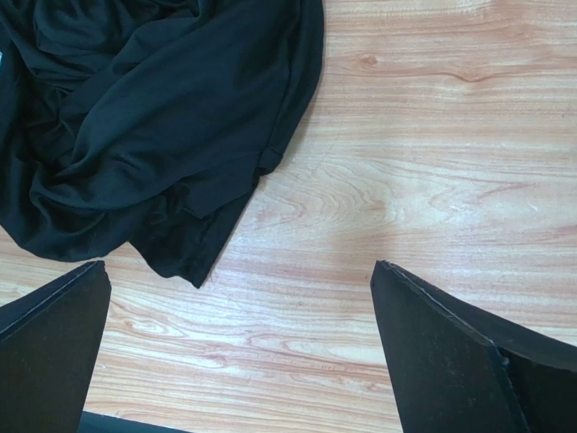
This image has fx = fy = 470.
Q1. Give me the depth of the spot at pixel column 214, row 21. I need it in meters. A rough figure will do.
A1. 0.26 m

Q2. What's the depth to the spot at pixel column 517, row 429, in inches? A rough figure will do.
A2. 3 in

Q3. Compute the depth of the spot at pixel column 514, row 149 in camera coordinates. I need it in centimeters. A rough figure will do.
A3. 29 cm

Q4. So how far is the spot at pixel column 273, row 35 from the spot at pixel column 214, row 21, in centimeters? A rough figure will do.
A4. 4 cm

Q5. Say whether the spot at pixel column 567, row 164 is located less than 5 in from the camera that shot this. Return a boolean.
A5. false

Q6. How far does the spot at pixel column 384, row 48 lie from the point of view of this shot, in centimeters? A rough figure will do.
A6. 30 cm

